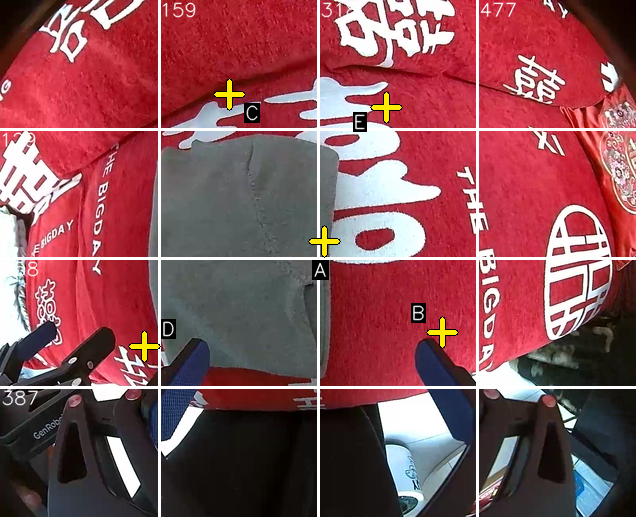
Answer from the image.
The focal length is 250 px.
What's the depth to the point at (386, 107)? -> 299mm
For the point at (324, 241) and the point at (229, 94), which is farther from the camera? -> the point at (229, 94)
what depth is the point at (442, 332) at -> 284mm
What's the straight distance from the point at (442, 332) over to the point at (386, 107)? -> 334mm
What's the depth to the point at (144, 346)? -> 320mm
